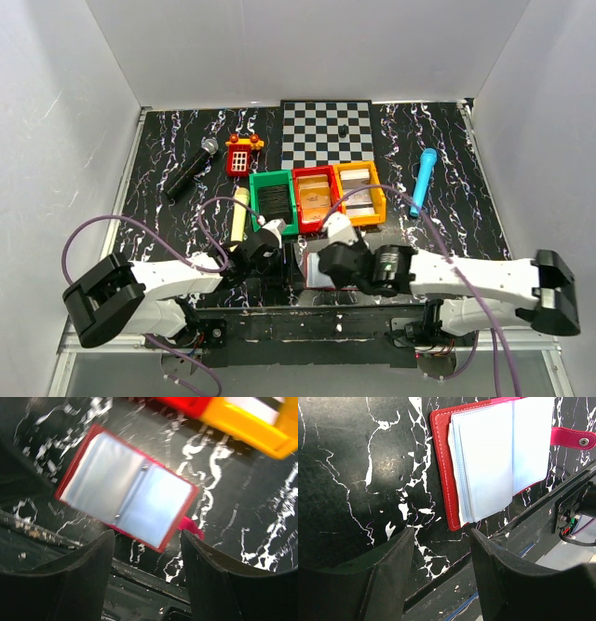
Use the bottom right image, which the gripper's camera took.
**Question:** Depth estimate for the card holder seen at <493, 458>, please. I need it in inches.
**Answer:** Maybe 6.4 in.

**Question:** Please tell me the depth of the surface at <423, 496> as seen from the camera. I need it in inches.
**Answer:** It's about 5.8 in away.

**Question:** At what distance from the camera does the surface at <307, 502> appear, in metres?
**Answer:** It's about 0.103 m away.

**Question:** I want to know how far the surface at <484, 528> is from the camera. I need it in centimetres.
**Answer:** It's about 21.0 cm away.

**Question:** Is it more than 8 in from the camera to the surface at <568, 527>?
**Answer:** yes

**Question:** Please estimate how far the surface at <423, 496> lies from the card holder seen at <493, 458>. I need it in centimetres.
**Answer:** They're about 7.1 cm apart.

